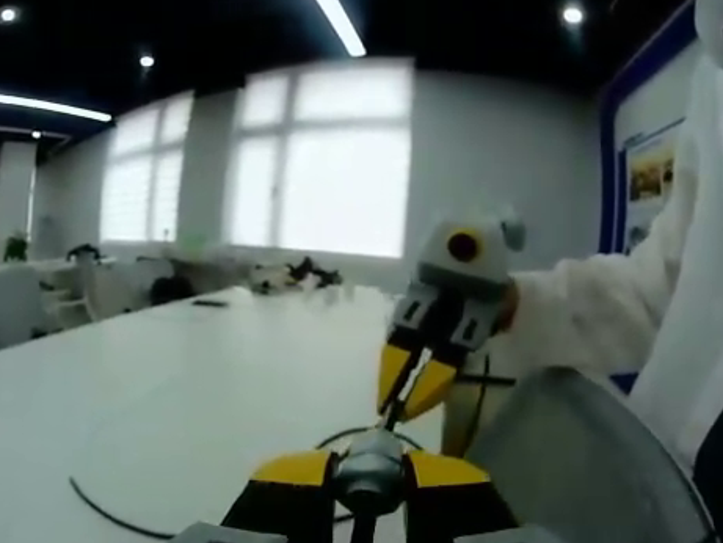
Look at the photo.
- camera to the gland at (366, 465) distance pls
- 0.3 ft.
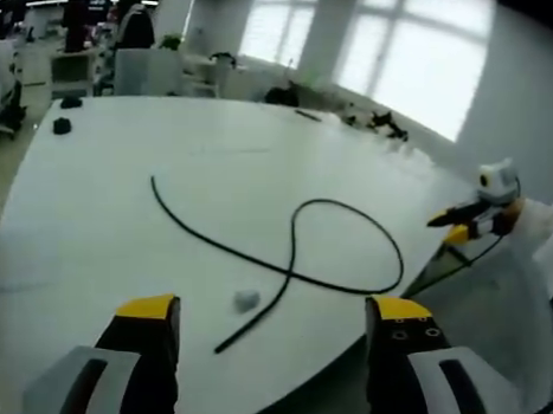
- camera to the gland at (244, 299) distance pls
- 1.0 ft.
